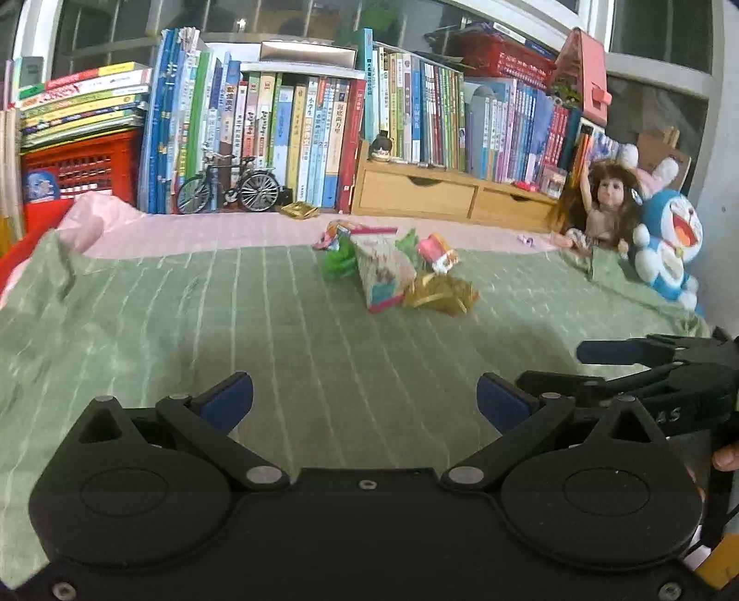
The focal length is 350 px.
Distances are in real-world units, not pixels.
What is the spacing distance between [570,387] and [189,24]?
2.955 feet

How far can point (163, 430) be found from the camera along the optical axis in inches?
2.91

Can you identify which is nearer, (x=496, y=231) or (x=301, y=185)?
(x=301, y=185)

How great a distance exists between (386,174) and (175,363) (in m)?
0.470

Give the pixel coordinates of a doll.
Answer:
(601, 204)

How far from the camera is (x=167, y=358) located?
0.723ft

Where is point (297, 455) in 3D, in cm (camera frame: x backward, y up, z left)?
(-18.5, -9.5, 4.0)

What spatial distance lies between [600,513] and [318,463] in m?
0.168

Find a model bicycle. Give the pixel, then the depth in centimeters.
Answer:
(230, 185), 51.1 centimeters

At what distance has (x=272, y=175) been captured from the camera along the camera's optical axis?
52.6 centimetres

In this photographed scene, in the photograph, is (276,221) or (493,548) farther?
(276,221)

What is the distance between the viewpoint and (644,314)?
44.6cm

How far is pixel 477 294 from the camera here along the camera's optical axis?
34.7 centimetres

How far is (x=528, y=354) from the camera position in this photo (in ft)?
1.003

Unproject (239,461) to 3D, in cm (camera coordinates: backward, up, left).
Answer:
(-6.1, -3.4, 2.6)

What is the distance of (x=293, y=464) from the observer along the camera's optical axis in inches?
7.04

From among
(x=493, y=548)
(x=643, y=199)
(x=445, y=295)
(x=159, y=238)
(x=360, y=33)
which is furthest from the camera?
(x=643, y=199)

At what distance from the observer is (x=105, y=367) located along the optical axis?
7.71 inches

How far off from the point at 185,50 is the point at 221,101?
0.352 ft
